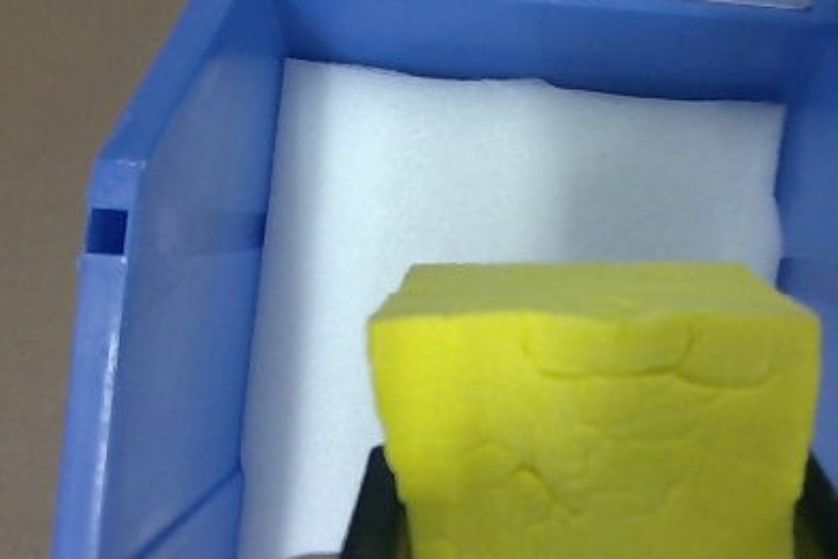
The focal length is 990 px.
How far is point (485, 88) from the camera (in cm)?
33.0
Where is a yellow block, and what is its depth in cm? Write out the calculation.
Position in the image: (600, 419)
Opposite edges: (387, 457), (809, 457)
Size in pixels = 809 - 387 = 422 px
Physical size: about 5.8 cm
Depth = focal length * physical size / size in pixels = 990 * 5.8 / 422 = 13.6 cm
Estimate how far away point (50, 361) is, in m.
0.354
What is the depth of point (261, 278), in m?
0.325
